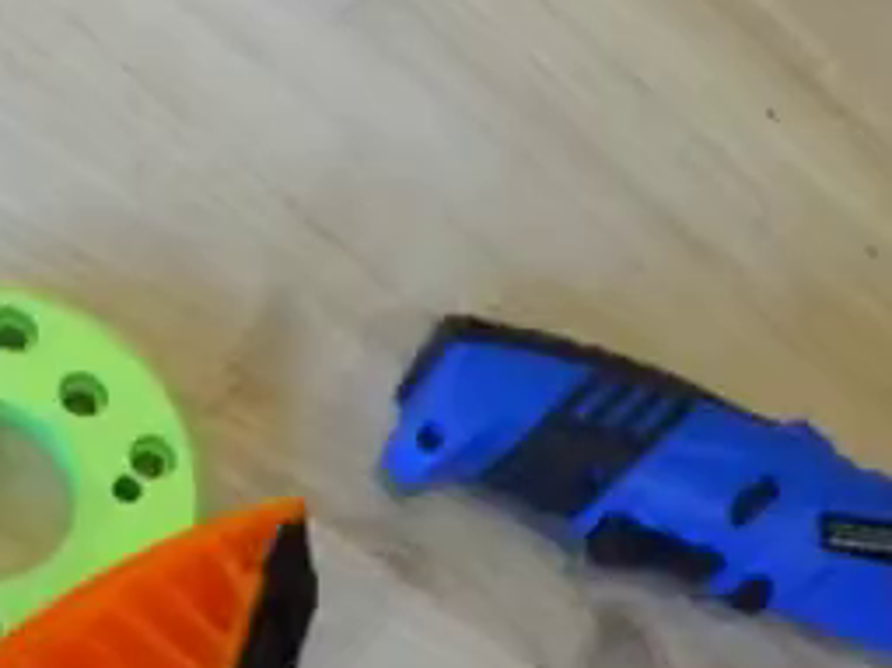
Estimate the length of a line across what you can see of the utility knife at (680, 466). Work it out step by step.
Real size ≈ 4.6 cm
Edges: (644, 570), (707, 392)
Size in the image = √((707 - 644)² + (570 - 392)²) = 189 px
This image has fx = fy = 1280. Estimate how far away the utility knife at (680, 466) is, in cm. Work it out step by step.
Distance from the camera = focal length · real size / size in the image = 1280 · 4.6 / 189 = 31.2 cm
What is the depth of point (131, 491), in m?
0.271
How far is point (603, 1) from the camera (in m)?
0.374
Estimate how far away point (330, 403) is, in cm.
31.1
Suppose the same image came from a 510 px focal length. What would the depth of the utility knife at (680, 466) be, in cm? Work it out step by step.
Distance from the camera = focal length · real size / size in the image = 510 · 4.6 / 189 = 12.4 cm
